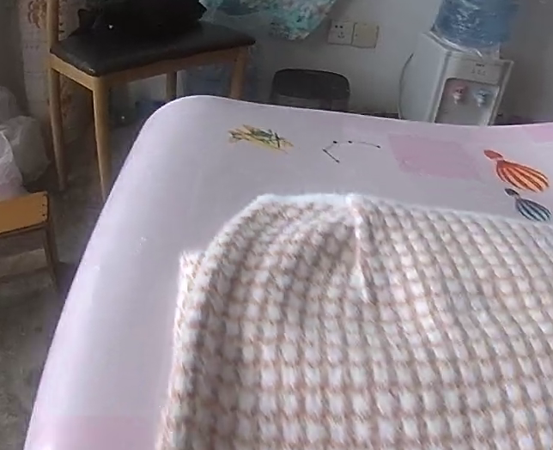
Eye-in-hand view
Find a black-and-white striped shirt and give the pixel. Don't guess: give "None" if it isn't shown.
None
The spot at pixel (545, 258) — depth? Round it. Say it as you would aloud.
thirty-two centimetres
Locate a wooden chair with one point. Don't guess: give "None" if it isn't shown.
(136, 38)
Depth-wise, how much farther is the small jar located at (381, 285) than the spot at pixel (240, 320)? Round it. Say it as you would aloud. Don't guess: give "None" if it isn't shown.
None
